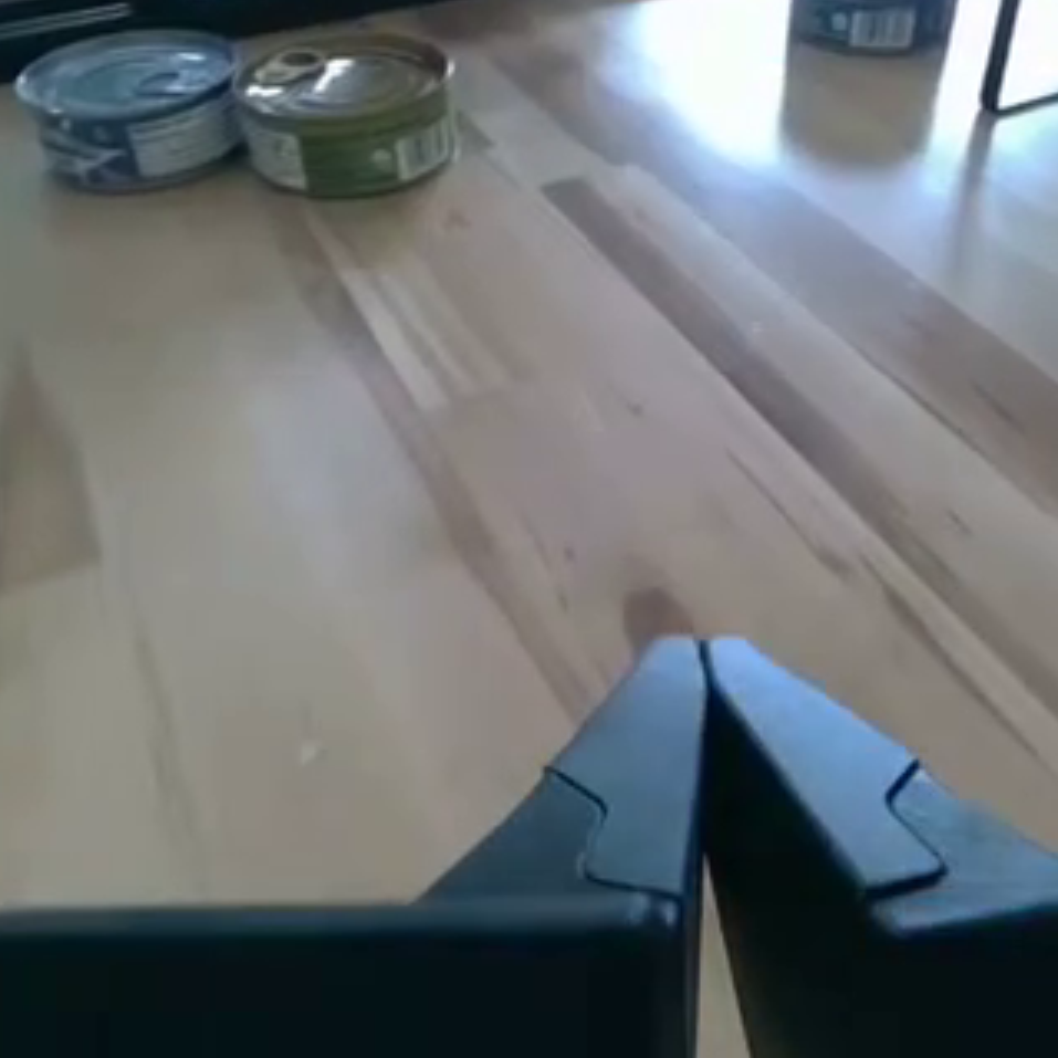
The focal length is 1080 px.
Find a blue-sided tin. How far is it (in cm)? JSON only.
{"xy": [127, 94], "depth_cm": 41.7}
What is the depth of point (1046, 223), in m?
0.394
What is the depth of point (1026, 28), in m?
0.533
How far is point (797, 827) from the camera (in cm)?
7.0
